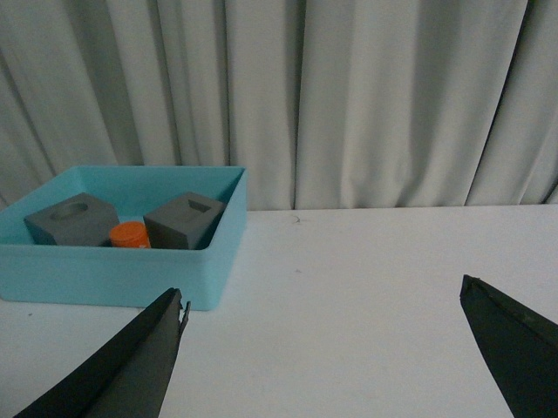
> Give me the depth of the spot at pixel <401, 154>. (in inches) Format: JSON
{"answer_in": 23.7}
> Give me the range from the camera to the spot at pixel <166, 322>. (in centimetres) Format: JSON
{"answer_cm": 8.8}
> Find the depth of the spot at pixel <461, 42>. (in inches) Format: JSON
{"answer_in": 19.2}
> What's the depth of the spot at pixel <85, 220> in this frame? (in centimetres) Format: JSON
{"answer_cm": 48.3}
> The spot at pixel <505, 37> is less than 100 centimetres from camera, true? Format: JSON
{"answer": true}
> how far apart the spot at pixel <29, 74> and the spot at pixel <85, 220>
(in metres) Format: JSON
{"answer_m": 0.243}
